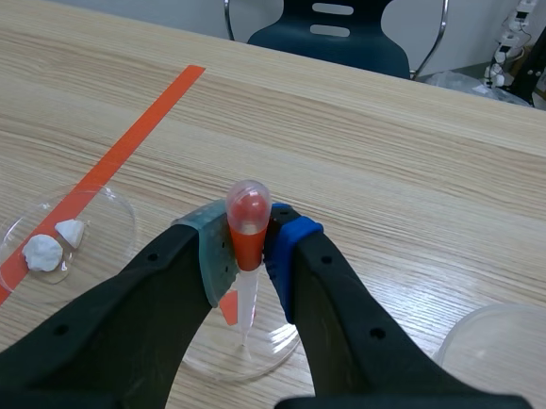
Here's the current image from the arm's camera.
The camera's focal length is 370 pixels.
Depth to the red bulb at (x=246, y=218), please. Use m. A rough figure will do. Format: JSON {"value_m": 0.10}
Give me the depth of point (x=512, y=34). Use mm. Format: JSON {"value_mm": 1306}
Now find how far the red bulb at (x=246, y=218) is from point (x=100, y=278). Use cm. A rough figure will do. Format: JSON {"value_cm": 18}
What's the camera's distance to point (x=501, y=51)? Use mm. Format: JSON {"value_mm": 1361}
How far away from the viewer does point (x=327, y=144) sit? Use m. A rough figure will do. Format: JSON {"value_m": 0.33}
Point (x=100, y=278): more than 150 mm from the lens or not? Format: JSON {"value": true}
